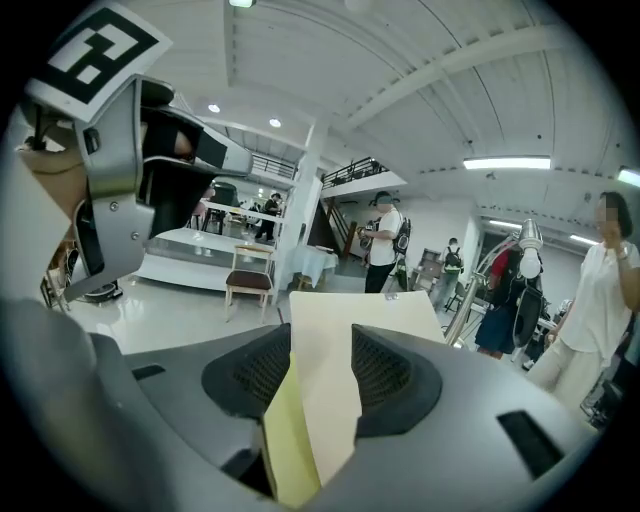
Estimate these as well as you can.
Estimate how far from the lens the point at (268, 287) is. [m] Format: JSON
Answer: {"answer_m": 1.33}
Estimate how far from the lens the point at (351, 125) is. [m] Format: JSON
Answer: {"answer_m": 1.93}
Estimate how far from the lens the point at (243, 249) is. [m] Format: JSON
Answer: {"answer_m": 1.37}
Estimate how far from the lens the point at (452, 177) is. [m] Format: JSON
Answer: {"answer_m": 2.40}
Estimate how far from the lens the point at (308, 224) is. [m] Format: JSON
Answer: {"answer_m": 4.22}
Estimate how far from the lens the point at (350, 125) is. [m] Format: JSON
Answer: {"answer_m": 1.95}
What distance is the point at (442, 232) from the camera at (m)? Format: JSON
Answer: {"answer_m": 3.42}
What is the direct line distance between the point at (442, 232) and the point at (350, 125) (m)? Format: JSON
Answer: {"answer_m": 3.51}
